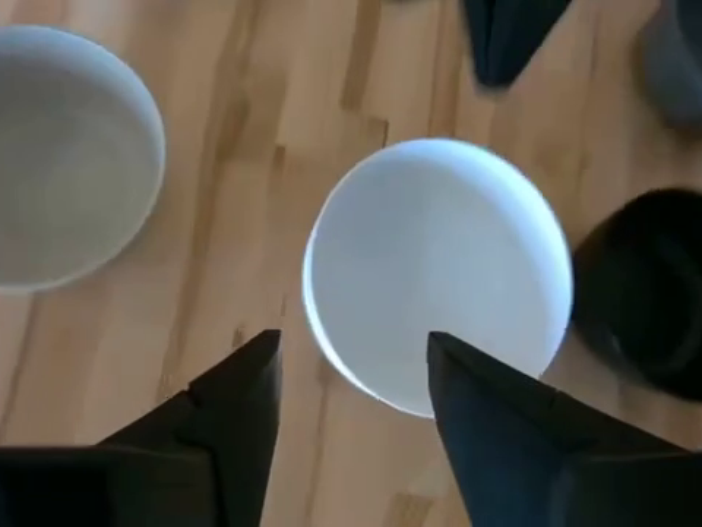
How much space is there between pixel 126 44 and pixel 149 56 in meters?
0.020

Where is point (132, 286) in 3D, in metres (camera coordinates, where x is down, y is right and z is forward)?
(0.016, -0.159, 0.331)

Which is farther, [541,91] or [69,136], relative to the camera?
[541,91]

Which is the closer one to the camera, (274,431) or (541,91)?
(274,431)

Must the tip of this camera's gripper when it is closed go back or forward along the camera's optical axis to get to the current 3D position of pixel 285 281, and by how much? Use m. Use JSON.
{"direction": "forward", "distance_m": 0.248}

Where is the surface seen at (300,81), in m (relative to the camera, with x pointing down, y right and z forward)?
(-0.151, -0.043, 0.391)

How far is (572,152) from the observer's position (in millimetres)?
443

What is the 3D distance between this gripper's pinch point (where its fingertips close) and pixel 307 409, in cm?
25.2

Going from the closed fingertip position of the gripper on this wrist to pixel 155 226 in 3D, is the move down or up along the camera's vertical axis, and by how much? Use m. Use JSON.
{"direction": "up", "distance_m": 0.048}

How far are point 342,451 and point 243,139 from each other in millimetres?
249

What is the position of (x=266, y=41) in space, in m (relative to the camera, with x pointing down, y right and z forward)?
(-0.184, -0.071, 0.391)

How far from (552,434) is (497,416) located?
13mm

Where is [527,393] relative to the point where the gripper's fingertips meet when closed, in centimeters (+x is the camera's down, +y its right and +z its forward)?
(0.0, 2.6, -3.4)

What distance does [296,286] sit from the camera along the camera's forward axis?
14.13 inches

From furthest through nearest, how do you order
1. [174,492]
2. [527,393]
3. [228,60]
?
[228,60]
[527,393]
[174,492]

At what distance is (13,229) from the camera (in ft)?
1.031

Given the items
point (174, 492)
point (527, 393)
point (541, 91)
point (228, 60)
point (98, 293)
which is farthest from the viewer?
point (541, 91)

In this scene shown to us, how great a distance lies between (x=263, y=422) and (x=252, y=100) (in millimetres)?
341

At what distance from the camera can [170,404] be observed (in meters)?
0.068

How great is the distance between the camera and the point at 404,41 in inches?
16.62

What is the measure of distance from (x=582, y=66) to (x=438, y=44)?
0.146m

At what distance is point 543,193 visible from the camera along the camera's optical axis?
426mm

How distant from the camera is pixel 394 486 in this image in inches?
13.72

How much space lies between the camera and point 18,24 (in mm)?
345

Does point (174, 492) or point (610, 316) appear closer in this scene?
point (174, 492)

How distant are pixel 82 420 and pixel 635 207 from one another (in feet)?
1.452

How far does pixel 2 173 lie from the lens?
1.048 feet
